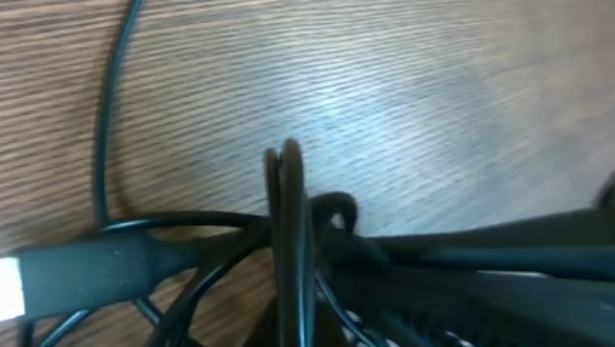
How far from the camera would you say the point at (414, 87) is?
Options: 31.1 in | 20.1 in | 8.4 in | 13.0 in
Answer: 8.4 in
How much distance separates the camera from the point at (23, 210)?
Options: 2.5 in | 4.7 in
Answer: 4.7 in
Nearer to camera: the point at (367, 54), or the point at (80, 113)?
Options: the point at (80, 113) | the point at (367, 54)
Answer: the point at (80, 113)
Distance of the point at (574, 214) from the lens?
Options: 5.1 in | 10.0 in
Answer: 5.1 in
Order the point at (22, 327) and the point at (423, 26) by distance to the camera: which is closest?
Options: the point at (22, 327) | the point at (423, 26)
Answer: the point at (22, 327)
